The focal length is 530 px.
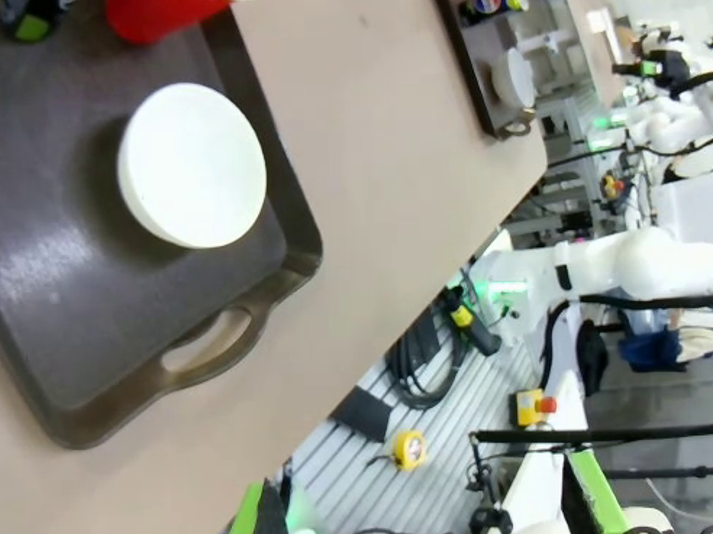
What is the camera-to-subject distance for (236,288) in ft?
1.37

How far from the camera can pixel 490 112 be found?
83.3 centimetres

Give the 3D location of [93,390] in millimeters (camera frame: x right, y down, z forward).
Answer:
(-172, 79, 307)

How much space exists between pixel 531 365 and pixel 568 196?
1.84m

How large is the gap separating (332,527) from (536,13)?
2.92 meters

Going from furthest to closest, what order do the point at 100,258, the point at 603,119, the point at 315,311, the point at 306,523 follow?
the point at 603,119, the point at 306,523, the point at 315,311, the point at 100,258

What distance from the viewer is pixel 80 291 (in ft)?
1.01

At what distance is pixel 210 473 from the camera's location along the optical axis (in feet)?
1.21

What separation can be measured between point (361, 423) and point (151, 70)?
53.7 cm

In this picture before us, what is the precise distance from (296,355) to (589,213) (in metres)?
2.69

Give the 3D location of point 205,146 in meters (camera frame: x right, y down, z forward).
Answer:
(-0.103, -0.081, 0.341)

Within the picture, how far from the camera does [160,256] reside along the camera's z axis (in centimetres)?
36.3

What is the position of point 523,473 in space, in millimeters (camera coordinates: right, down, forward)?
(358, 450, 1039)

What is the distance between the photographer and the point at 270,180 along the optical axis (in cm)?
45.2

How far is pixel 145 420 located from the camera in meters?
0.33

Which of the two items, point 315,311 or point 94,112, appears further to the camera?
point 315,311

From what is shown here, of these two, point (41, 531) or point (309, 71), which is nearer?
point (41, 531)

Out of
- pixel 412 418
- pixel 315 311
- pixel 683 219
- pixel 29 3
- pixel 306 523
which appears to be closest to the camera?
pixel 29 3

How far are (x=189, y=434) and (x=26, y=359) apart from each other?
0.441 ft

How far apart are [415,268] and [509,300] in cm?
52.0

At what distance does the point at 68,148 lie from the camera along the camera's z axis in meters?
0.31

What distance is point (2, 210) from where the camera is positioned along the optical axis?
0.885ft

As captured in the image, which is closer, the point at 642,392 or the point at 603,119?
the point at 603,119
